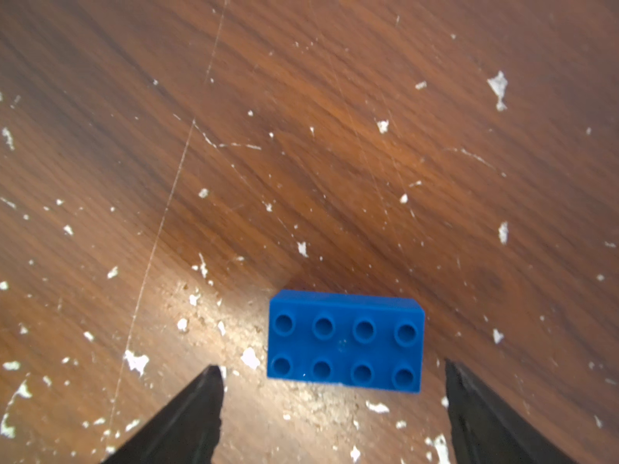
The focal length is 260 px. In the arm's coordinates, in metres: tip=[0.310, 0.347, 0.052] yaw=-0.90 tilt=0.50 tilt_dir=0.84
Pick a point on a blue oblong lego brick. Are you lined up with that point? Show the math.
Blue oblong lego brick: at (344, 340)
Spot straight below the gripper: (330, 373)
Error right in the picture ≈ 0.006 m
Error up in the picture ≈ 0.012 m
Picture right, in the arm's axes = (cos(yaw), sin(yaw)) = (cos(-0.90), sin(-0.90)) = (0.622, -0.783)
Picture up, in the arm's axes = (-sin(yaw), cos(yaw)) = (0.783, 0.622)
Move = error right × picture right + error up × picture up = 0.006 × (0.622, -0.783) + 0.012 × (0.783, 0.622) = (0.013, 0.003) m
Target = tip + move = (0.310, 0.347) + (0.013, 0.003) = (0.323, 0.350) m
Distance to move = √(0.013² + 0.003²) = 0.013 m
Lined up (within 0.02 m)? 0.013 < 0.02, so yes
